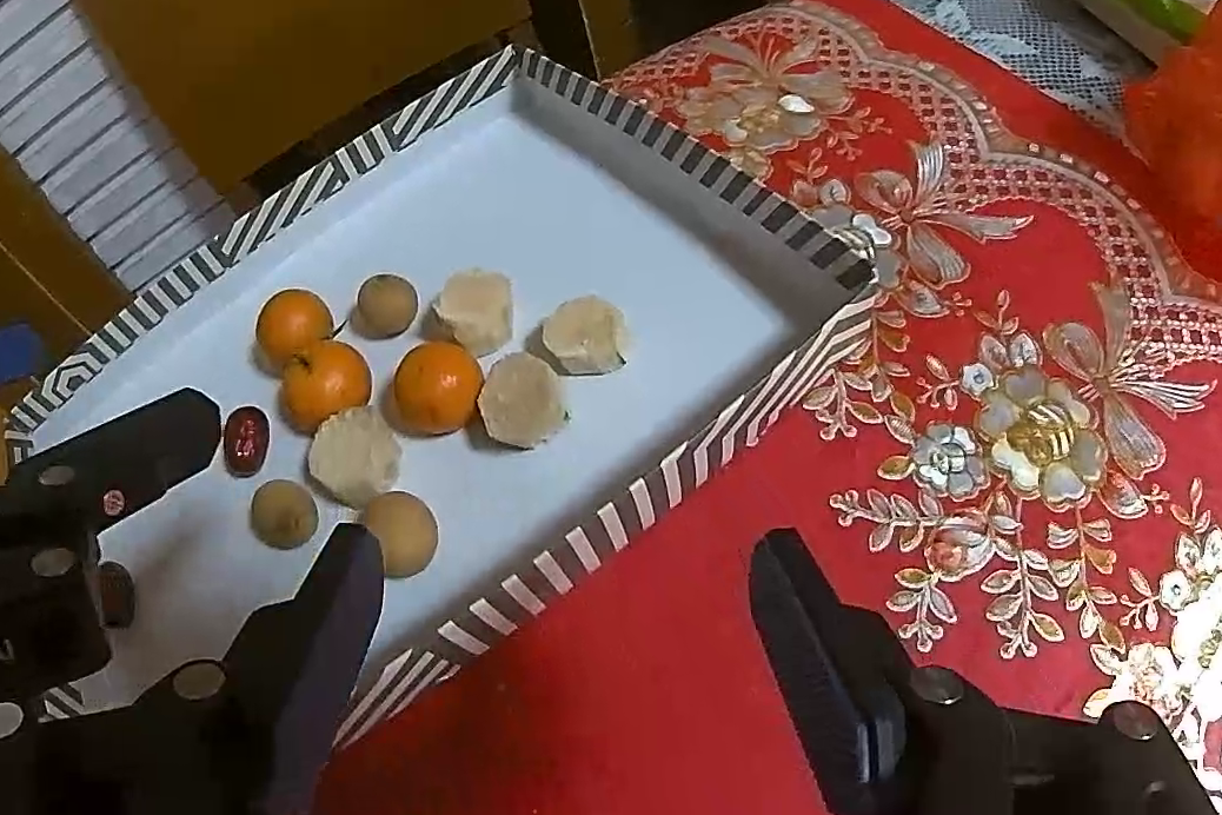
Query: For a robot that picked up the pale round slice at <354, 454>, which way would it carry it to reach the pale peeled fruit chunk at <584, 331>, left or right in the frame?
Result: right
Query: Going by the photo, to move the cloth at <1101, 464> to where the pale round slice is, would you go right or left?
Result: left
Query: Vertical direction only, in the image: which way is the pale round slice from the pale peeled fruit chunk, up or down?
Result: down
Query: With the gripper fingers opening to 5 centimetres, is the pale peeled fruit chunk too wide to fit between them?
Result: no
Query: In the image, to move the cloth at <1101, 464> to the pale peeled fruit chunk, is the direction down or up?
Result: up
